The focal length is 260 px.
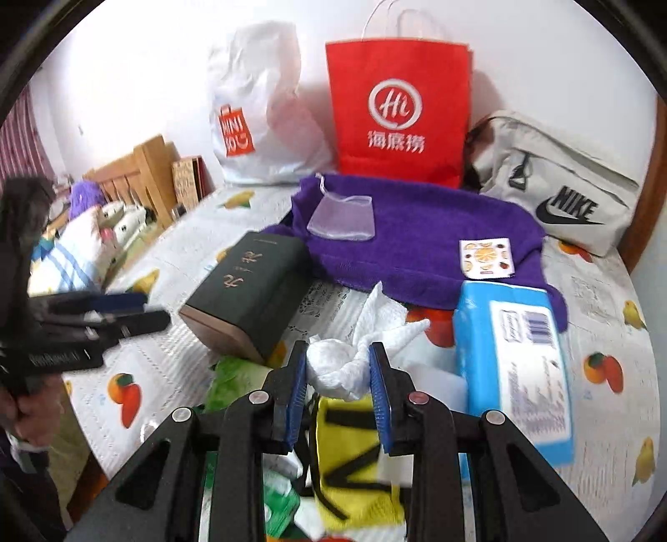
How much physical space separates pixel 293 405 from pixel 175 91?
968mm

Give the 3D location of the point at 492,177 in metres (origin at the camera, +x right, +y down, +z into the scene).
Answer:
(0.258, -0.178, 0.350)

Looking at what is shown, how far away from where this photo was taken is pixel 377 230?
0.343 meters

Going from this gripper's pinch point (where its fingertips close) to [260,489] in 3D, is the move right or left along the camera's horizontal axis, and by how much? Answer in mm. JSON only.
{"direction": "left", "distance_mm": 20}

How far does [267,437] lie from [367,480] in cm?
10.8

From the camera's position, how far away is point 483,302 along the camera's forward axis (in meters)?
0.181

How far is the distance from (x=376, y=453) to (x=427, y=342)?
118 mm

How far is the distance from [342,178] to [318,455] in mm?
389

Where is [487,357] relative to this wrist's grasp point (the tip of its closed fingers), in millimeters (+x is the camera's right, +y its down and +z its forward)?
(101, 15, 22)

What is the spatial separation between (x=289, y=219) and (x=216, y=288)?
16.0cm

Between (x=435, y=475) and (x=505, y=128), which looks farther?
(x=505, y=128)

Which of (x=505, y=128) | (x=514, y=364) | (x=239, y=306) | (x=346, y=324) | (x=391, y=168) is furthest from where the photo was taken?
(x=391, y=168)

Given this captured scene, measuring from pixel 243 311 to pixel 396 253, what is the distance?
0.641ft

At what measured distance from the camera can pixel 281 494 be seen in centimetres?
14.2

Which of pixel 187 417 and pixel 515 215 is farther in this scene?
pixel 515 215

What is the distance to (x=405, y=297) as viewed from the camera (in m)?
0.249

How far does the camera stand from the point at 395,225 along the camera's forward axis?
35.1cm

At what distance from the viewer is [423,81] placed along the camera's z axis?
27.8 cm

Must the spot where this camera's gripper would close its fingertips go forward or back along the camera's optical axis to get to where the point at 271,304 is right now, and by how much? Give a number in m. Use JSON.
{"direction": "forward", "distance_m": 0.082}

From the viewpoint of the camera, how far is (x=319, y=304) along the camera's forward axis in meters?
0.271

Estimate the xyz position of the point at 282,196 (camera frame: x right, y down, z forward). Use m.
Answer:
(-0.104, -0.158, 0.442)

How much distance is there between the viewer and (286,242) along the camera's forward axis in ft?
0.809

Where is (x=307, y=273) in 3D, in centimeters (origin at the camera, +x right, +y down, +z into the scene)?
(-3.2, -1.1, 26.5)

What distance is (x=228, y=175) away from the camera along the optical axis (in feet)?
1.635

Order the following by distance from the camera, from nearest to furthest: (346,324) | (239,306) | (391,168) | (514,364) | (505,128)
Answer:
(514,364), (239,306), (346,324), (505,128), (391,168)

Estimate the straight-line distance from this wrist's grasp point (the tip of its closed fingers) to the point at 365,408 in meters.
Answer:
0.064

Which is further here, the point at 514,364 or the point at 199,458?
the point at 514,364
